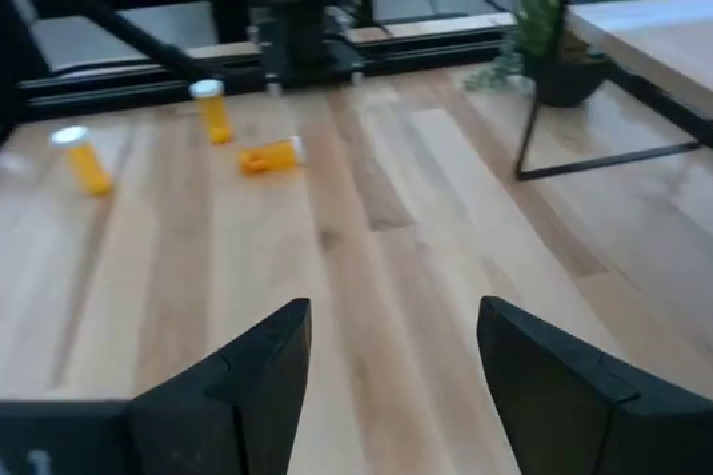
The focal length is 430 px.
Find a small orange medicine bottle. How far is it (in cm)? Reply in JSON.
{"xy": [207, 91], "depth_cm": 42.9}
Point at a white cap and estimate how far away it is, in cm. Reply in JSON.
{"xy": [71, 135], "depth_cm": 37.3}
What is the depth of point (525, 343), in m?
0.08
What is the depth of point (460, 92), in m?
0.54
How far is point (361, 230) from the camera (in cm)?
36.5
